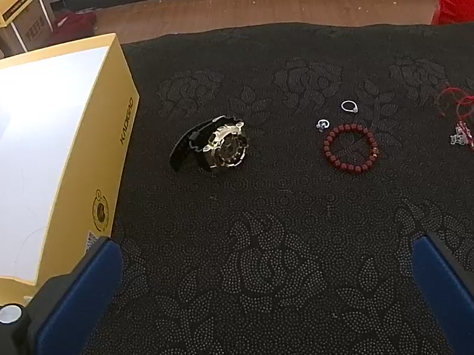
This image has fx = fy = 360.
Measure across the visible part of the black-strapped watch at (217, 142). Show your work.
Real size ≈ 8.3 cm
Endpoints: (173, 150), (246, 138)
Apparent size = √((246 - 173)² + (150 - 138)²) = 74 px
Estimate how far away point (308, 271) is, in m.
0.310
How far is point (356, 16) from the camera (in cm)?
144.8
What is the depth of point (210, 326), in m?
0.280
